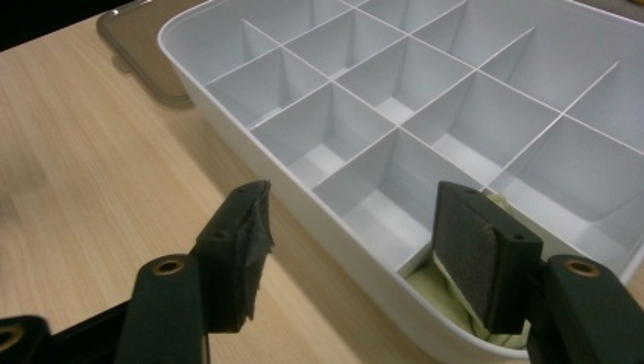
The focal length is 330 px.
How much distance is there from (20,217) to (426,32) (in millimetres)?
356

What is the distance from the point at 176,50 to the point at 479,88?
0.23m

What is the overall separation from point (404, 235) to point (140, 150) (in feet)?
0.75

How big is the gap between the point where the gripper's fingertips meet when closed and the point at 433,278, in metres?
0.09

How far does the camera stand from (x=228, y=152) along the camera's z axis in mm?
275

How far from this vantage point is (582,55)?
23.9 centimetres

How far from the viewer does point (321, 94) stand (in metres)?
0.23

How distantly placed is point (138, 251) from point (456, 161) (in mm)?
239

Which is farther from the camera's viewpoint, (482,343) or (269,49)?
(269,49)

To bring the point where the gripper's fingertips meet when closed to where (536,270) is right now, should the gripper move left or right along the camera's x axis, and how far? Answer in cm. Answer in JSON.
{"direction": "right", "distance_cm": 3.7}

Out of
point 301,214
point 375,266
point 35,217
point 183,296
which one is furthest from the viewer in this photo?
point 35,217

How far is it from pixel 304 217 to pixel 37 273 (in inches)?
7.45

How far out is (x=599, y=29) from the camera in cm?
22.5

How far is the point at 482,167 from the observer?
24.6cm

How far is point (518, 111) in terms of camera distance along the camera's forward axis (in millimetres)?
218

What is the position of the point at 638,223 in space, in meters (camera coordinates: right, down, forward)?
(0.173, 0.023, 0.179)

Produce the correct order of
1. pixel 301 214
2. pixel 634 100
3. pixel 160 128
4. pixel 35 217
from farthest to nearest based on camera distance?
pixel 160 128
pixel 35 217
pixel 634 100
pixel 301 214

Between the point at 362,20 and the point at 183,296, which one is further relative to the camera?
the point at 362,20

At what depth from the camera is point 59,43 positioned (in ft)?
1.28

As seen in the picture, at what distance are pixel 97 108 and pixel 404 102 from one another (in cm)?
29.2

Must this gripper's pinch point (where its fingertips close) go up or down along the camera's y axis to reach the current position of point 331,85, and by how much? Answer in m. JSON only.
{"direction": "up", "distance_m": 0.074}

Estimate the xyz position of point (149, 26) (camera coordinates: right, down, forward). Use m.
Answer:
(-0.207, -0.188, 0.395)

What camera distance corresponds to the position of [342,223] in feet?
0.46

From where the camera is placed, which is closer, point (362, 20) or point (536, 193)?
point (536, 193)

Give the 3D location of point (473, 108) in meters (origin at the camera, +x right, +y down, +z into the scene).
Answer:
(0.114, -0.055, 0.247)

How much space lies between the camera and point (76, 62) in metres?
0.36

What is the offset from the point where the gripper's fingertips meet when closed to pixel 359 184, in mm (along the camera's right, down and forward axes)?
(16, -5, 102)
